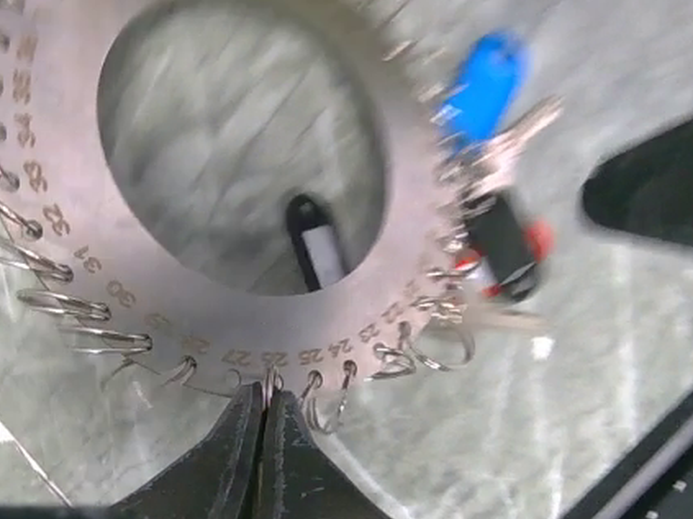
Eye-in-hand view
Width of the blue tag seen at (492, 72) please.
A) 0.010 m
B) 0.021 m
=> B) 0.021 m
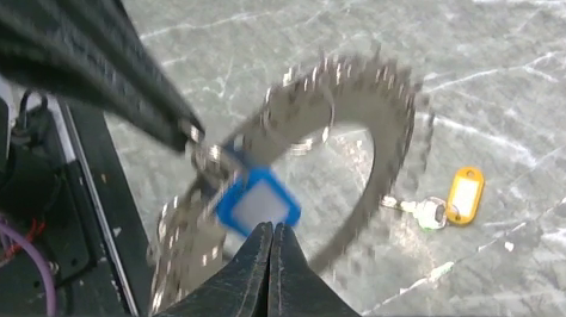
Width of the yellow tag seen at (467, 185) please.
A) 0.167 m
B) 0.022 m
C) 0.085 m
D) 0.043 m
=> B) 0.022 m
